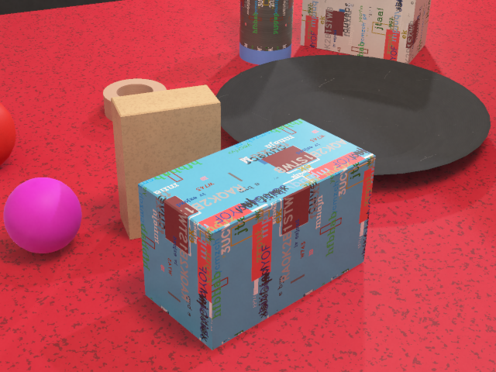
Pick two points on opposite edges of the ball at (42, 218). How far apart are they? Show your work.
True size ≈ 4.7 cm
Endpoints: (42, 177), (42, 253)
Apparent size = 253 - 177 = 76 px
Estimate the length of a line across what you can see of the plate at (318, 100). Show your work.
True size ≈ 23.1 cm
Endpoints: (228, 79), (483, 141)
Apparent size = sqrt((483 - 228)^2 + (141 - 79)^2) = 262 px
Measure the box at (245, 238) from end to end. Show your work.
True size ≈ 14.8 cm
Endpoints: (144, 279), (371, 188)
Apparent size = sqrt((371 - 144)^2 + (279 - 188)^2) = 245 px
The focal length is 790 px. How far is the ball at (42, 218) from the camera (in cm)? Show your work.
Distance = focal length * true size / apparent size = 790 * 4.7 / 76 = 48.9 cm
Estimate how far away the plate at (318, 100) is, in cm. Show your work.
Distance = focal length * true size / apparent size = 790 * 23.1 / 262 = 69.7 cm
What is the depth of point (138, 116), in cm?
48.9
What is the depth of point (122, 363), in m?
0.43
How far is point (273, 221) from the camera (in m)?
0.43
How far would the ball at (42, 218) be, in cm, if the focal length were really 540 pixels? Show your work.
Distance = focal length * true size / apparent size = 540 * 4.7 / 76 = 33.4 cm
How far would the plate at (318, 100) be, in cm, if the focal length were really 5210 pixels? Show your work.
Distance = focal length * true size / apparent size = 5210 * 23.1 / 262 = 459.4 cm
